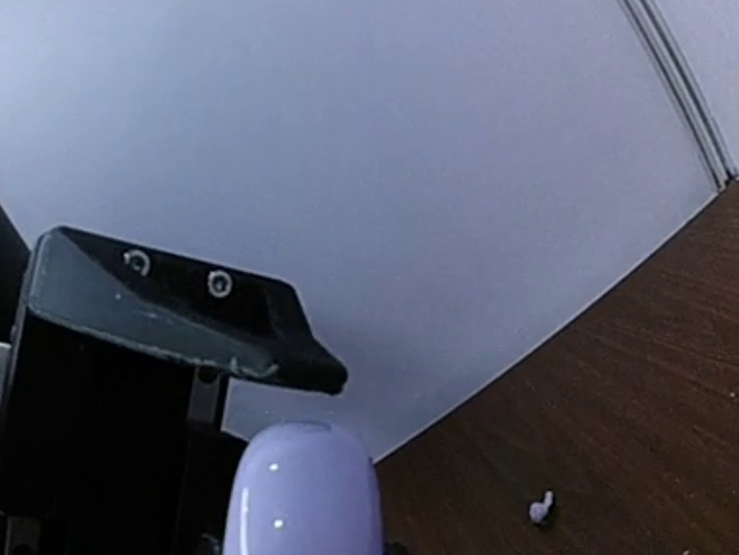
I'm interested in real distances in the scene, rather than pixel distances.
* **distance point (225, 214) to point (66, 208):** 177 mm.
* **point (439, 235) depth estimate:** 754 mm.
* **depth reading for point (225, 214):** 699 mm.
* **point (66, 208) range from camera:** 660 mm.
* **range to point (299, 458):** 80 mm.
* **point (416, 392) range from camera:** 779 mm.
